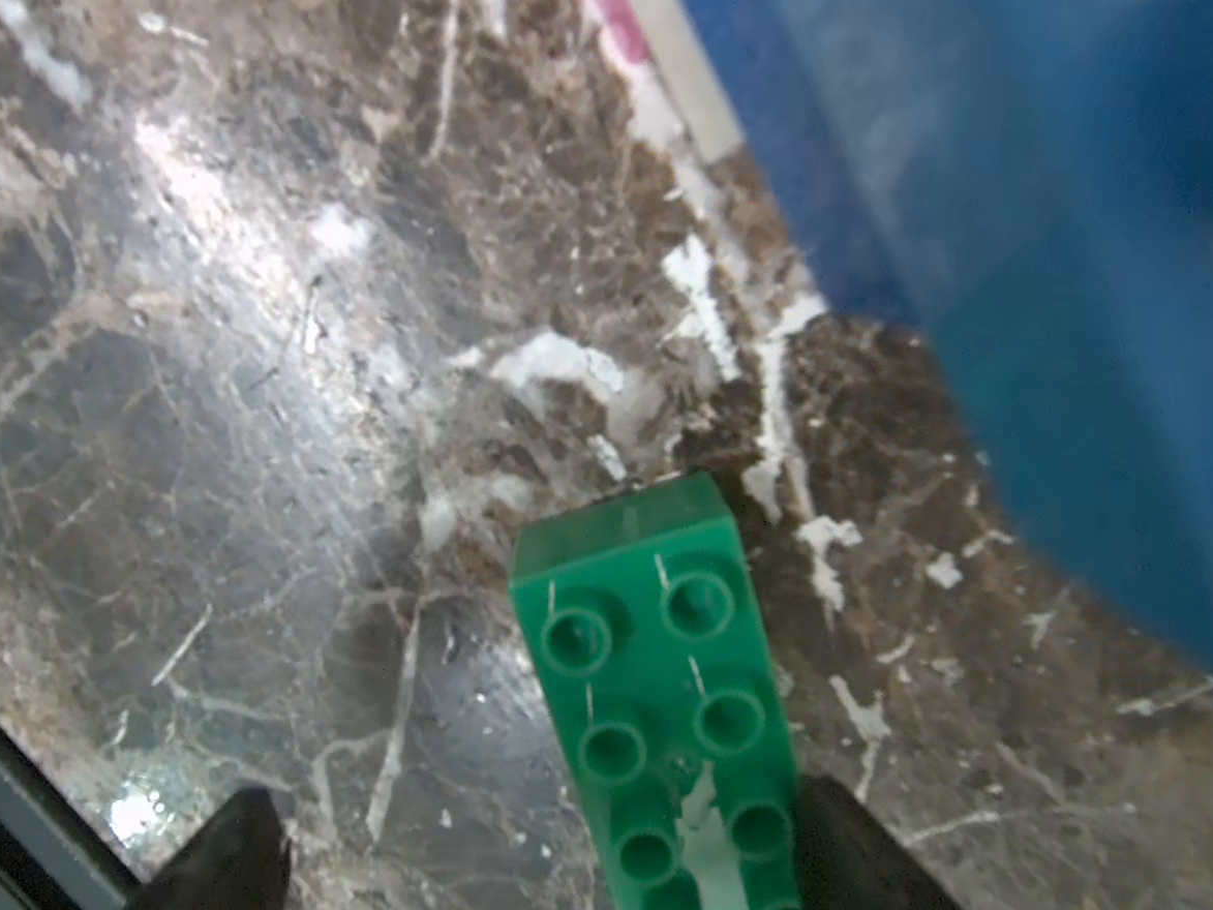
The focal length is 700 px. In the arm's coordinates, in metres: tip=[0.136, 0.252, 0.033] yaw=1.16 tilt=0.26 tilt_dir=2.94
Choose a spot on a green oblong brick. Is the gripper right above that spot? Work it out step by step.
Green oblong brick: at (664, 744)
Where the gripper would land: (548, 714)
Gap right in the image ≈ 0.018 m
Gap up in the image ≈ 0.010 m, after correcting for the viewing angle (in raw pixels, the point is below the landing spot)
Image right, in the arm's axes = (cos(yaw), sin(yaw)) = (cos(1.16), sin(1.16)) = (0.399, 0.917)
Image up, in the arm's axes = (-sin(yaw), cos(yaw)) = (-0.917, 0.399)
Move = gap right · image right + gap up · image up = 0.018 · (0.399, 0.917) + 0.010 · (-0.917, 0.399) = (-0.002, 0.020) m
New position = tip + move = (0.136, 0.252) + (-0.002, 0.020) = (0.134, 0.272) m
Distance to move = √((-0.002)² + 0.020²) = 0.02010 m
Lined up (within 0.02 m)? 0.02010 ≥ 0.02, so no
